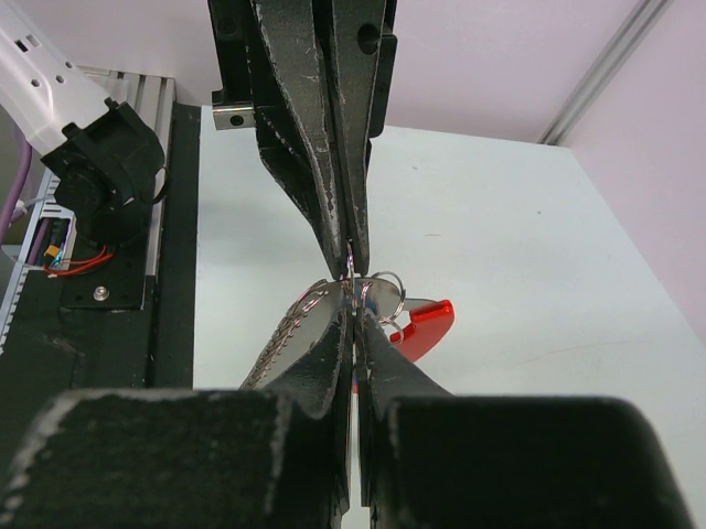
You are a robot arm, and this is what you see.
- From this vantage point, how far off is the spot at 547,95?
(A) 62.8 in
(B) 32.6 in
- (B)
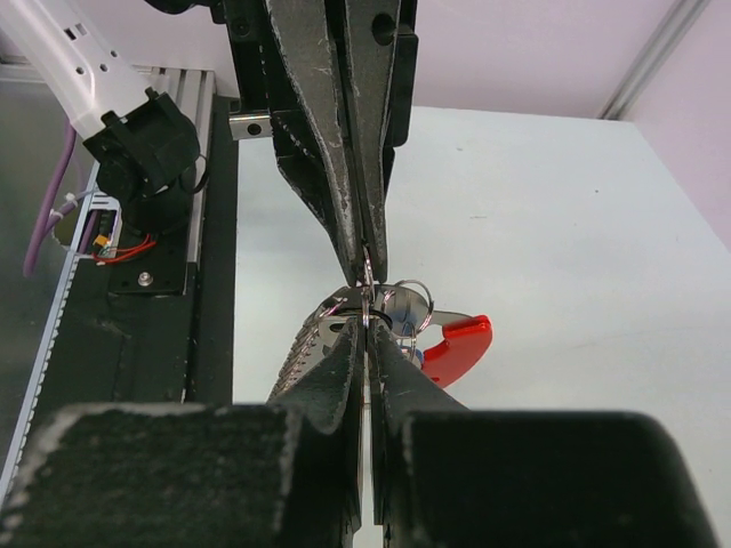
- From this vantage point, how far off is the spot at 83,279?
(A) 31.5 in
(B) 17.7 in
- (B)
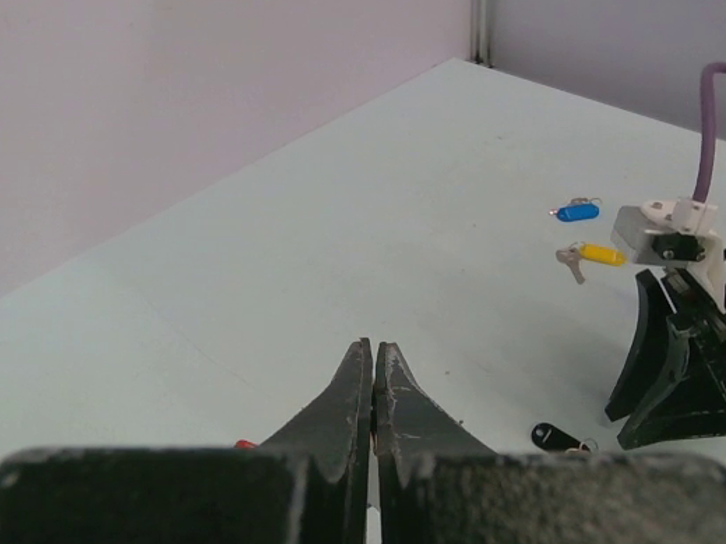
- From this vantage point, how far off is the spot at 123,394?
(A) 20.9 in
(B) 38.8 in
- (A)
